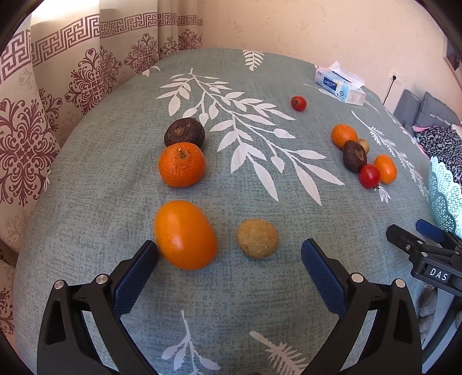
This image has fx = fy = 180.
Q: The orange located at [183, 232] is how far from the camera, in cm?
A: 9.0 cm.
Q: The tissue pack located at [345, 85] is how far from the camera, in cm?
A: 29.4 cm.
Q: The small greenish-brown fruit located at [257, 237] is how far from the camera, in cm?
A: 10.5 cm.
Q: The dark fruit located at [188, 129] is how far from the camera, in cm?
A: 16.0 cm.
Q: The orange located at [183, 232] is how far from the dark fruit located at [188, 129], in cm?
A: 10.7 cm.
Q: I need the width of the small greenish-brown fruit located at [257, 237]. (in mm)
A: 26 mm.
